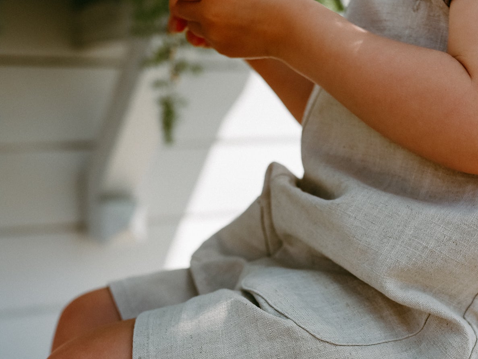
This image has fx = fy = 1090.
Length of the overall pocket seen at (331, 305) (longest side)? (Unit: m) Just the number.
0.120
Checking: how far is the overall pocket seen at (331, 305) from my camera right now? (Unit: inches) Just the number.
27.8
